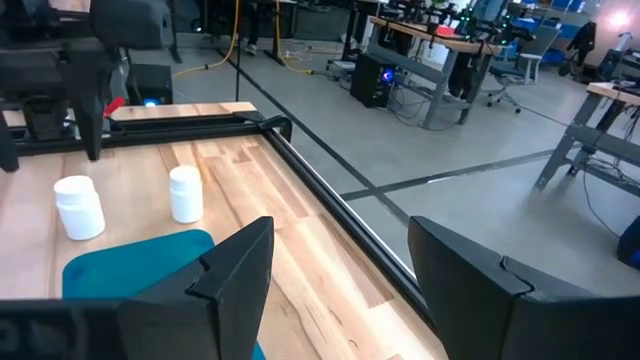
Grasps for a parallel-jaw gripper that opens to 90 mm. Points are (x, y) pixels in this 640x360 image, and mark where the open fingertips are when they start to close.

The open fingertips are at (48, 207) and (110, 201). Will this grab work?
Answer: Yes

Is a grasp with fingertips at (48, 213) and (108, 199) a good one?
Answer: Yes

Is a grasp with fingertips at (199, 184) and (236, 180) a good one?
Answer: No

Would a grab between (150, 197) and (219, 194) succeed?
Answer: Yes

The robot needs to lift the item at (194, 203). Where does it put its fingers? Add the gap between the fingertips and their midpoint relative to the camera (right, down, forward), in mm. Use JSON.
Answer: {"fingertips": [[161, 195], [210, 191]], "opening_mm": 60, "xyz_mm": [-175, 20, 432]}

